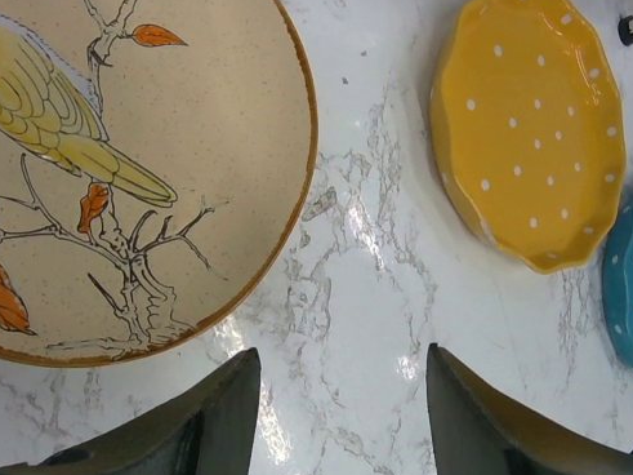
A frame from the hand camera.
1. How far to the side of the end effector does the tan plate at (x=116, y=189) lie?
Something like 3.6in left.
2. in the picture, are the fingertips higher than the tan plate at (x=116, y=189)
No.
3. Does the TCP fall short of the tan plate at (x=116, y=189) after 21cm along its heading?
No.
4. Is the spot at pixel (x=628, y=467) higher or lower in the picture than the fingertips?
In the picture, the spot at pixel (x=628, y=467) appears lower than the fingertips.
